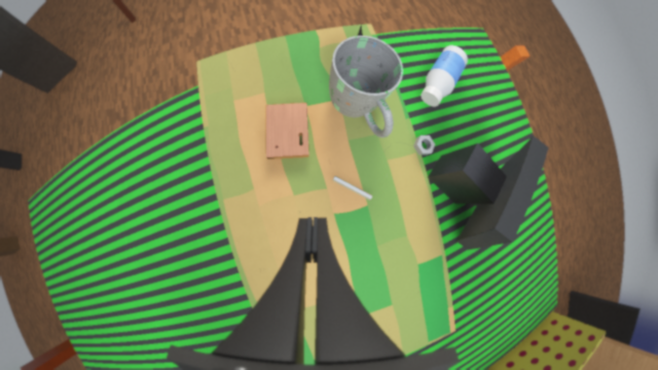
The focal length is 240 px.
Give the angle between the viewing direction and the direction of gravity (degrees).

7

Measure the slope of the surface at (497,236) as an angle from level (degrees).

89

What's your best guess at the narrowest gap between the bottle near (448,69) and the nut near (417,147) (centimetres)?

5.0

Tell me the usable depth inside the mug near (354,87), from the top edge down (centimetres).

8.7

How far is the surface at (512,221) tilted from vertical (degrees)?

67

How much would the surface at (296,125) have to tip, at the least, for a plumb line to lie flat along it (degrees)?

90

